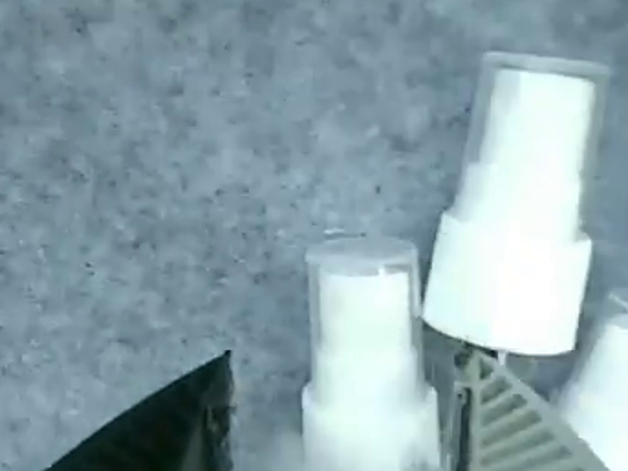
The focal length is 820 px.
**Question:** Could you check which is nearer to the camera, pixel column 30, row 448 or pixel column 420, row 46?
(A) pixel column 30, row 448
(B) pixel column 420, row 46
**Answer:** B

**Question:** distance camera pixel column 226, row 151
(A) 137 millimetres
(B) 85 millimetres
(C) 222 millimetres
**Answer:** A

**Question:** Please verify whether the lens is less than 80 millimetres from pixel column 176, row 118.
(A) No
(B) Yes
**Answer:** A

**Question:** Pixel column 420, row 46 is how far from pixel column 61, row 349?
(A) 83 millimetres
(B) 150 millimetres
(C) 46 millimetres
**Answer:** A

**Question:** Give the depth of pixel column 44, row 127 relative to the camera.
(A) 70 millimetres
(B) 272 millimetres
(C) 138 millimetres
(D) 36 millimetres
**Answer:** C

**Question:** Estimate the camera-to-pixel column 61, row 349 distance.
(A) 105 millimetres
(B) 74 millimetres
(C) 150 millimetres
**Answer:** C

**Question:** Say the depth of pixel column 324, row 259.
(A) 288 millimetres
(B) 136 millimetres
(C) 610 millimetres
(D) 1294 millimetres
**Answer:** B

